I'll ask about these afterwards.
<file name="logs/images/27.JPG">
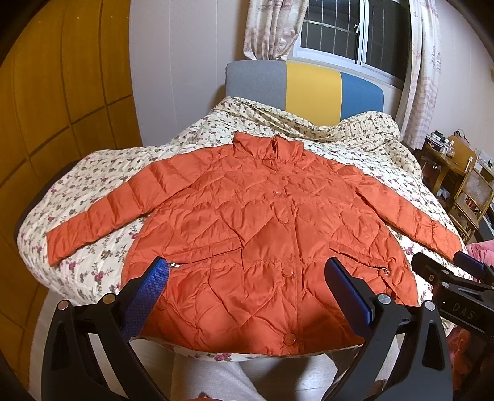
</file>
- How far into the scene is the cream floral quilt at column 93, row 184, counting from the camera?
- 48.9 centimeters
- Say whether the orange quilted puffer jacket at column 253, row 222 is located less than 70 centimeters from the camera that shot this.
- yes
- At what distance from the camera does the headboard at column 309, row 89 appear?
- 100.3 centimeters
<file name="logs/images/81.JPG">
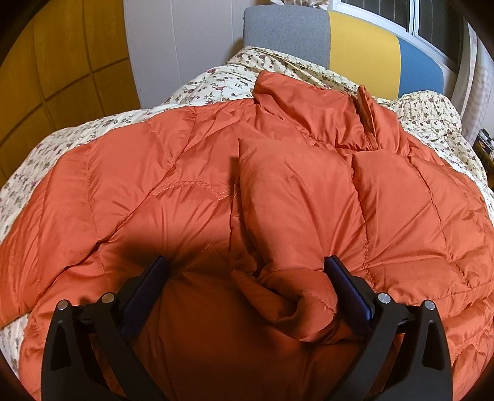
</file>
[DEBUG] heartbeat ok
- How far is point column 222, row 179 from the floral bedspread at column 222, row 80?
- 46.1 centimeters
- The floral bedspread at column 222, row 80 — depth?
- 44.5 centimeters
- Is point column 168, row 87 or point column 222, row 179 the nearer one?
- point column 222, row 179
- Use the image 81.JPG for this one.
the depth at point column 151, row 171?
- 12.8 centimeters
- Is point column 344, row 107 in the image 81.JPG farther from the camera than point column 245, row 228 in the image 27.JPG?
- no
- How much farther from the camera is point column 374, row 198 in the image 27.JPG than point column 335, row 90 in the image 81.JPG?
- 23.8 centimeters
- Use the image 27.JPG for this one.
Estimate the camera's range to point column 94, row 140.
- 102.4 centimeters
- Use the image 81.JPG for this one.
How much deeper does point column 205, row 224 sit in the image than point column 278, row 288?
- 3.3 centimeters
